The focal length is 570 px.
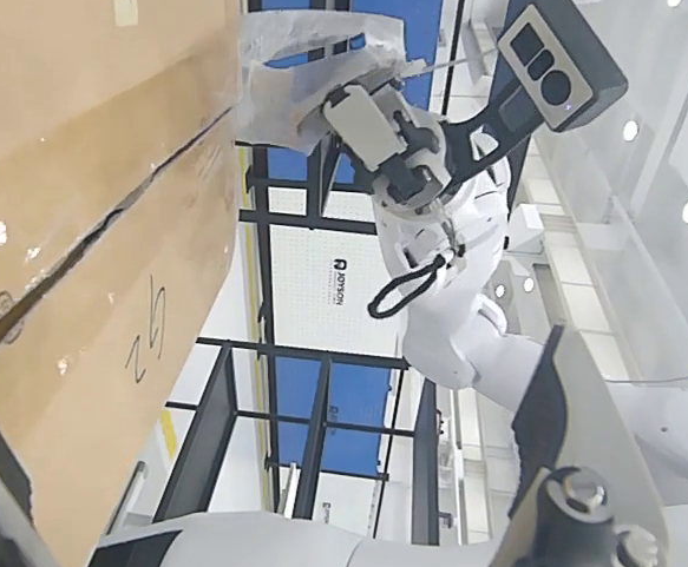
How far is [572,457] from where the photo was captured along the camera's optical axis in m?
0.09

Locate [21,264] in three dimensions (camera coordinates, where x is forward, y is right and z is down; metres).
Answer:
(0.136, -0.082, -0.005)

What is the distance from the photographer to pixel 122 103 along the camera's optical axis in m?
0.19

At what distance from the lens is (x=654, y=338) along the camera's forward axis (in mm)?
4677

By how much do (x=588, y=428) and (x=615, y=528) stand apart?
0.70 inches

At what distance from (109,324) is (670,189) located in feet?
18.56

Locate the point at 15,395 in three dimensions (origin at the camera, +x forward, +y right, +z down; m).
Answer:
(0.137, -0.085, 0.029)

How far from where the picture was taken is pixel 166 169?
0.24 m

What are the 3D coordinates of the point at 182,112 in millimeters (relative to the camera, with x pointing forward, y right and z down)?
(247, -71, -76)

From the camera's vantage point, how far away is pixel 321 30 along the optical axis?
31.5cm

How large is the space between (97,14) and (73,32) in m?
0.02

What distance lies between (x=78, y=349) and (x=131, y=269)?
4.4 cm

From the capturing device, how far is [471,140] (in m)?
0.40

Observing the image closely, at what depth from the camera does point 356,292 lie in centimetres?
379.6

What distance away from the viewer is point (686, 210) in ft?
16.26

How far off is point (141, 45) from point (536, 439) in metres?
0.18

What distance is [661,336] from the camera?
4638 mm

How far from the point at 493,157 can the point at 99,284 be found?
28.1 cm
